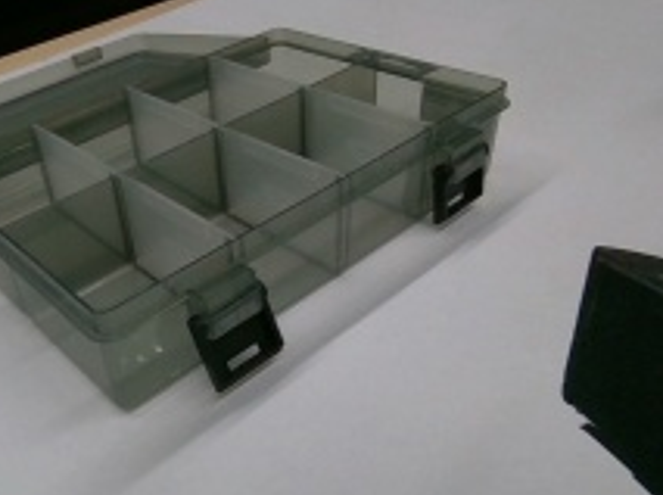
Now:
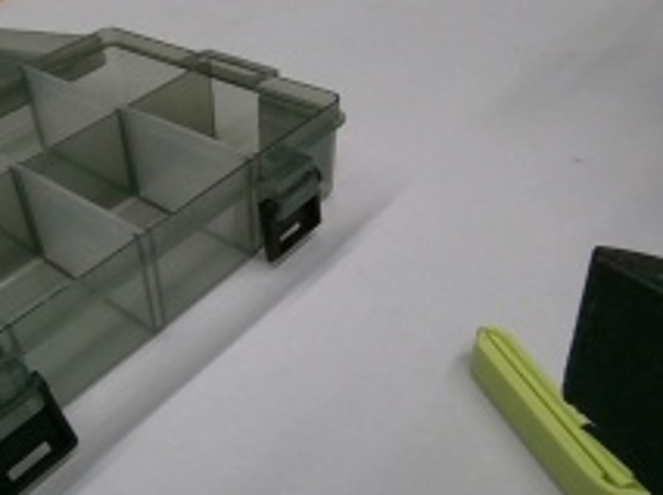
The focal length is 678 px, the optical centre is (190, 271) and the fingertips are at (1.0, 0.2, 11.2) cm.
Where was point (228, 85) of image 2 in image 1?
[394, 76]
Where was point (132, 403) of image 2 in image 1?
[320, 326]
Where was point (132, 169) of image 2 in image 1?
[305, 142]
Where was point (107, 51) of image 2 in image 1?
[273, 50]
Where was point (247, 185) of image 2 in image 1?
[424, 150]
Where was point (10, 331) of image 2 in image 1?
[241, 241]
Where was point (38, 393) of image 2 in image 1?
[259, 296]
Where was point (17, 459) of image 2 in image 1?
[234, 352]
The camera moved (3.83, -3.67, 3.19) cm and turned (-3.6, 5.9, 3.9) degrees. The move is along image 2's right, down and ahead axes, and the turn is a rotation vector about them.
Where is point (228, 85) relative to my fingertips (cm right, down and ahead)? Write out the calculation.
Match in image 1: (394, 76)
Lens distortion: small
Corrected for the turn = (394, 76) rotated by (3.6, -5.9, -3.9) degrees = (308, 23)
Disparity in x = 308 - 228 = 80 px
Pixels from centre = 308 - 190 = 118 px
Depth = (focal length * move right - pixels from centre * move ahead) / disparity = (678 * 3.83 - 118 * 3.19) / 80 = (2596.74 - 376.42) / 80 = 2220.32 / 80 = 27.8 cm
Right of the camera = (x - centre x) * depth / focal length = (228 - 190) * 27.8 / 678 = 1.6 cm
Down from the camera = (y - centre y) * depth / focal length = (85 - 271) * 27.8 / 678 = -7.6 cm
Offset = (right, down, depth) - fingertips = (1.6, -7.6, 27.8) - (1.0, 0.2, 11.2) = (0.6, -7.8, 16.6) cm
Between the fingers? no
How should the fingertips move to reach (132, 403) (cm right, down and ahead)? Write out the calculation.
Match in image 1: (320, 326)
Lens distortion: small
Corrected for the turn = (320, 326) rotated by (3.6, -5.9, -3.9) degrees = (250, 276)
Disparity in y = 276 - 403 = -127 px
Pixels from centre = 276 - 271 = 5 px
Depth = (focal length * move down - pixels from centre * move ahead) / disparity = (678 * (-3.67) - 5 * 3.19) / (-127) = (-2488.26 - 15.95) / (-127) = -2504.21 / (-127) = 19.7 cm
Right of the camera = (x - centre x) * depth / focal length = (132 - 190) * 19.7 / 678 = -1.7 cm
Down from the camera = (y - centre y) * depth / focal length = (403 - 271) * 19.7 / 678 = 3.8 cm
Offset = (right, down, depth) - fingertips = (-1.7, 3.8, 19.7) - (1.0, 0.2, 11.2) = (-2.7, 3.6, 8.5) cm
Between the fingers? no
